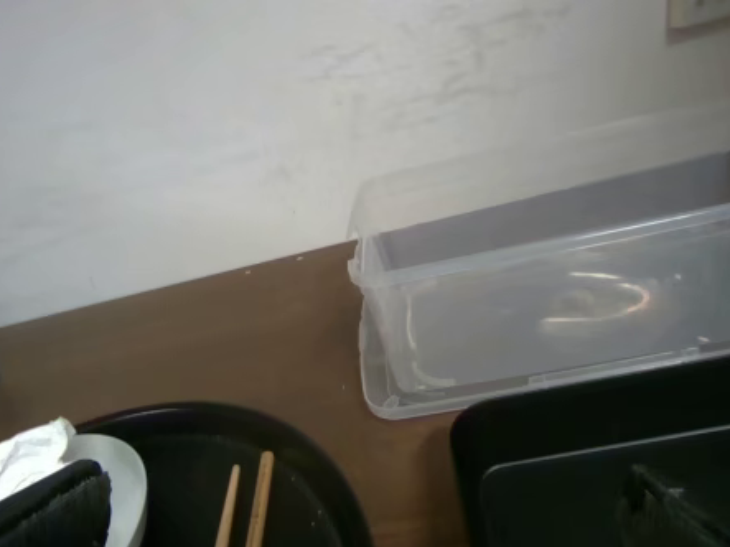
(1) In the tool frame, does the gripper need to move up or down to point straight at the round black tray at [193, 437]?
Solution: To aim directly at the round black tray at [193, 437], the end effector must shift, in its own frame, down.
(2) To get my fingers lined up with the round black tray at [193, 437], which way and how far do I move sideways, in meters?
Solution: 0.120 m to the left to line up with the round black tray at [193, 437].
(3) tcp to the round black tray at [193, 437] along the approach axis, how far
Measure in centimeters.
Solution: About 23.1 cm, forward only.
